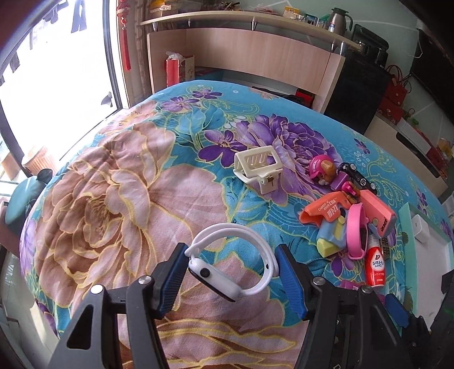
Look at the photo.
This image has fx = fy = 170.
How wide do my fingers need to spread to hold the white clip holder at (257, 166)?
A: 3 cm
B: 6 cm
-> B
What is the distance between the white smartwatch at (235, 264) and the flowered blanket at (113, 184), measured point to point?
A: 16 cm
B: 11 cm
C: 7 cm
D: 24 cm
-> A
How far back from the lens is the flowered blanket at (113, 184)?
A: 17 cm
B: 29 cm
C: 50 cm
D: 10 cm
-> A
